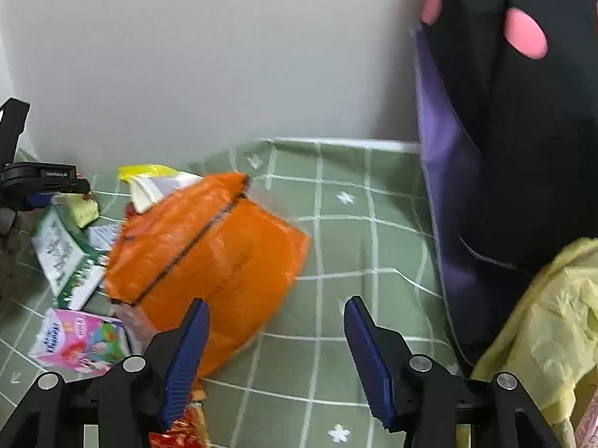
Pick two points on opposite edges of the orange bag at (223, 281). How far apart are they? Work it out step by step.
True size: about 12.3 cm
Endpoints: (149, 208), (265, 322)
Size in pixels = sqrt((265 - 149)^2 + (322 - 208)^2) = 163 px
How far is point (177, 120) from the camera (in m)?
0.329
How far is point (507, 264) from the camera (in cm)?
19.2
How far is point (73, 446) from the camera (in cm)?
5.0
